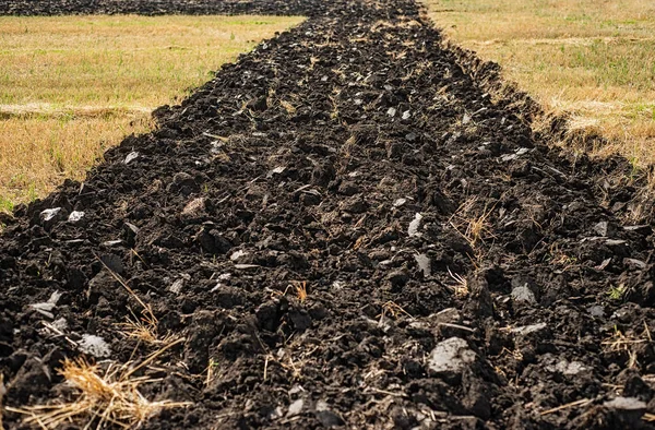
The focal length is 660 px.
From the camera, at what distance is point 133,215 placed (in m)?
6.52

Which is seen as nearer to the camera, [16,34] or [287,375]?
[287,375]

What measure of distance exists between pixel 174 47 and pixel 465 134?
1315cm

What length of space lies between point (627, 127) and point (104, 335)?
7.66m

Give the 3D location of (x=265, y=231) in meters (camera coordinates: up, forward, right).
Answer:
(-0.15, 6.04, -0.56)

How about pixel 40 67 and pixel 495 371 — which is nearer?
pixel 495 371

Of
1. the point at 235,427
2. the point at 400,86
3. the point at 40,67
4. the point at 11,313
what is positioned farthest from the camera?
the point at 40,67

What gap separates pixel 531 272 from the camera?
211 inches

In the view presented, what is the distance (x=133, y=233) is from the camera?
600cm

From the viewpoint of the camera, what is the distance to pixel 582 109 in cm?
1017

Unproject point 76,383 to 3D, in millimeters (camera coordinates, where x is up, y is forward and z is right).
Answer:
(-963, 3795, -1430)

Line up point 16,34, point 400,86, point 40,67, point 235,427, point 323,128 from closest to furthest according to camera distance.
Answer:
point 235,427 < point 323,128 < point 400,86 < point 40,67 < point 16,34

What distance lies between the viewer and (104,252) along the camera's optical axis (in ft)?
18.5

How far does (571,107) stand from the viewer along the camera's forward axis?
10.3 meters

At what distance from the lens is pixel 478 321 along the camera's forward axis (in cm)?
457

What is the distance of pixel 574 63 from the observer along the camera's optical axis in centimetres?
1486

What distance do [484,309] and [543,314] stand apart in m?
0.43

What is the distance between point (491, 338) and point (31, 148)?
7.18m

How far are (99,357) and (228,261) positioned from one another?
1.62 metres

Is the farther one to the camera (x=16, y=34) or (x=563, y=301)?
(x=16, y=34)

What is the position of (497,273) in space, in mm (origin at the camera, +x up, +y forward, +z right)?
(-461, 5242, 1339)

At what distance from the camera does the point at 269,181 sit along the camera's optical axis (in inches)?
293

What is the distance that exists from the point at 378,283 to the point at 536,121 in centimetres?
559
